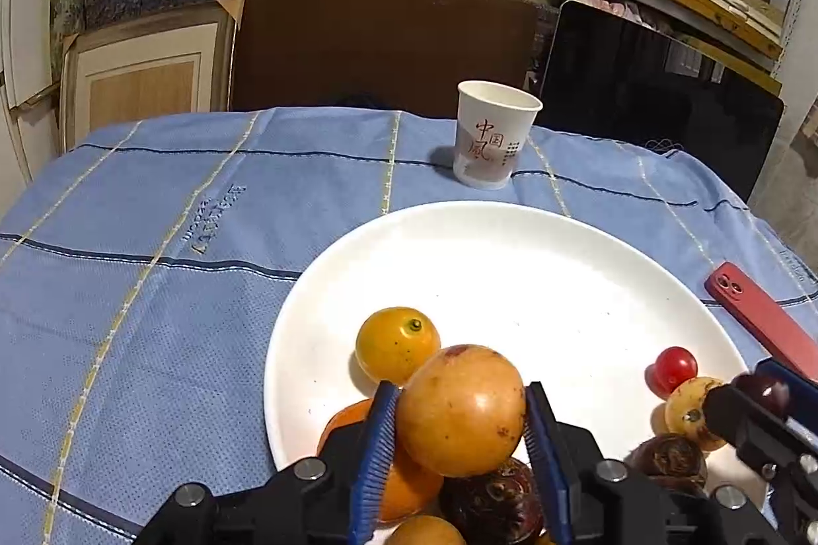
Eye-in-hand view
Query: A robot reported the pale tan round fruit at (459,411) as the more distant object compared with the red tomato at (676,366). Was that report accurate? Return JSON.
Result: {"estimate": "no"}
Query: To make the pale tan round fruit at (459,411) bump the red tomato at (676,366) by a sideways shove, should the shove go leftward or rightward, as the camera sees it? Return JSON.
Result: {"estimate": "rightward"}
Query: Taking horizontal pixel position as a number rising toward the right, does the red tomato at (676,366) score higher than the dark brown fruit at (496,510)? Return JSON.
Result: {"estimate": "yes"}
Query: Suppose you list the objects from nearest to farthest relative to the camera. Is the red phone at (749,304) listed earlier than the pale tan round fruit at (459,411)? Return JSON.
Result: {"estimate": "no"}
Query: If a lamp at the camera lit two equally pale objects, which would get more light, the dark brown fruit at (496,510) or the red phone at (749,304)? Return JSON.
Result: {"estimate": "the dark brown fruit"}
